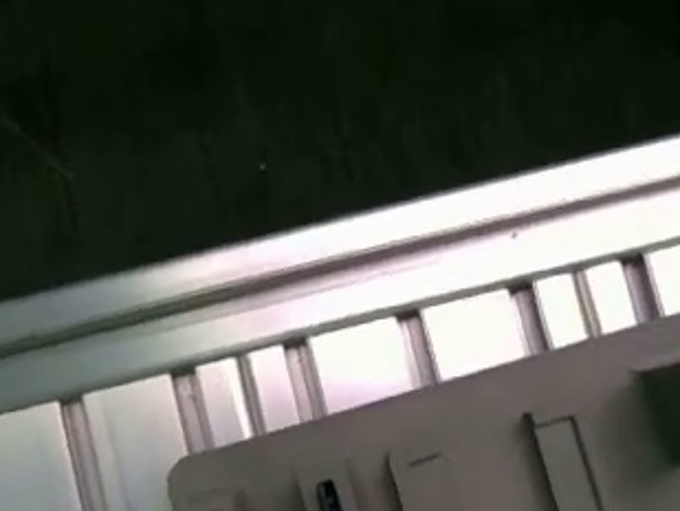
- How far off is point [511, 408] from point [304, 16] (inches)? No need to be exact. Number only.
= 38
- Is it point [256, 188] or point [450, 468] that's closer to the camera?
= point [450, 468]
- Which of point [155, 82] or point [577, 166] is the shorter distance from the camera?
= point [577, 166]
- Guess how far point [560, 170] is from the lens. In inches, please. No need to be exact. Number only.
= 12
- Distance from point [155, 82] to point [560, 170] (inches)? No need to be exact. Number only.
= 37
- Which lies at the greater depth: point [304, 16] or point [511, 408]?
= point [304, 16]
